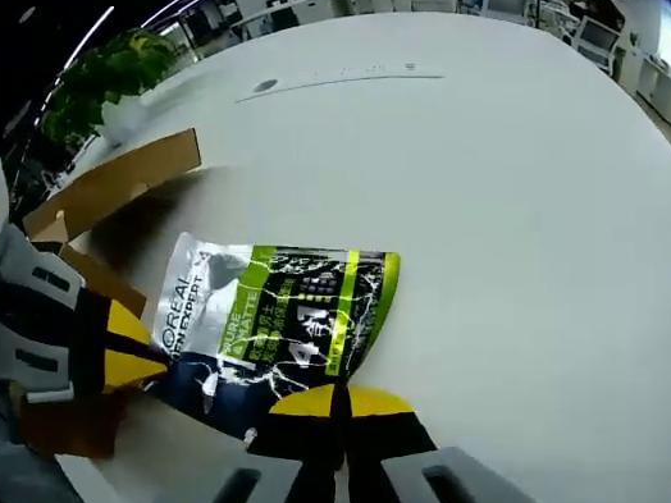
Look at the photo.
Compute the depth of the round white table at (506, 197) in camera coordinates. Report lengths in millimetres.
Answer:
155 millimetres.
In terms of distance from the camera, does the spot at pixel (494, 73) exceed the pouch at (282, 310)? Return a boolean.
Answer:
True
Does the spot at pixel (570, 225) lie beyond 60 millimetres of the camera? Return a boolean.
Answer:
True
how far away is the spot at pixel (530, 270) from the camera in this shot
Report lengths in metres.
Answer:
0.127 metres.
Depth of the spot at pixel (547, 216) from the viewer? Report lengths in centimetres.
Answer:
14.0 centimetres.
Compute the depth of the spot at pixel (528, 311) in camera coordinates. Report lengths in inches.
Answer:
4.6 inches.
